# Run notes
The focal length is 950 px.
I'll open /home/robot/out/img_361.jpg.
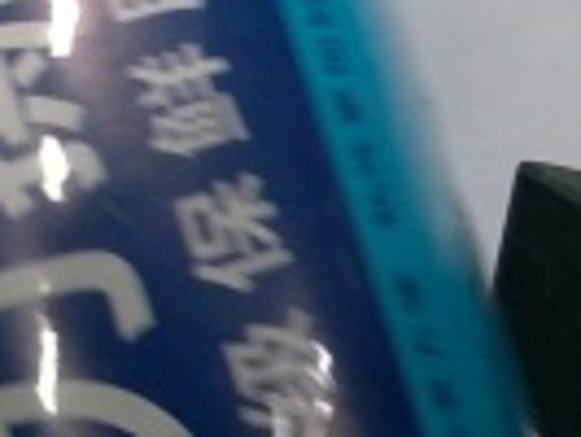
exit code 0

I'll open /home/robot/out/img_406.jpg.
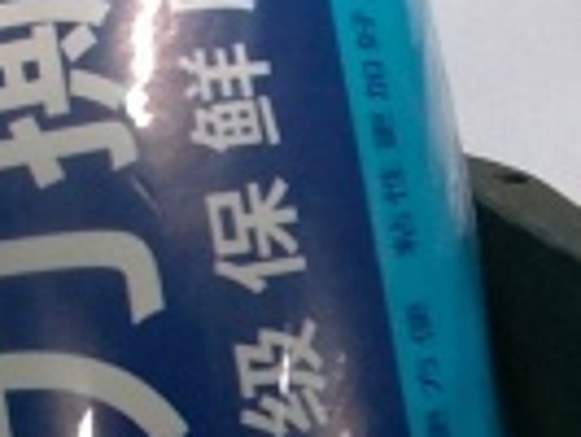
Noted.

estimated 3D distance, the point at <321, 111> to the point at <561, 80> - 10.8 cm
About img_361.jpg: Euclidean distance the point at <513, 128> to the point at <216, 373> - 8.4 cm
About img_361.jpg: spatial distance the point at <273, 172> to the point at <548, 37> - 8.5 cm
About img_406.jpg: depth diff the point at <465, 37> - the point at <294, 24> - 9.1 cm
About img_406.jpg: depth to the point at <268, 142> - 6.3 cm
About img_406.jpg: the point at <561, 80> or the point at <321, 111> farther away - The point at <561, 80>
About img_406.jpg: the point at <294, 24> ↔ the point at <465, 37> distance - 9.6 cm
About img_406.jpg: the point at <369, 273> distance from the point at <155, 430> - 1.8 cm
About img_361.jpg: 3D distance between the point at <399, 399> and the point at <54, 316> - 2.4 cm
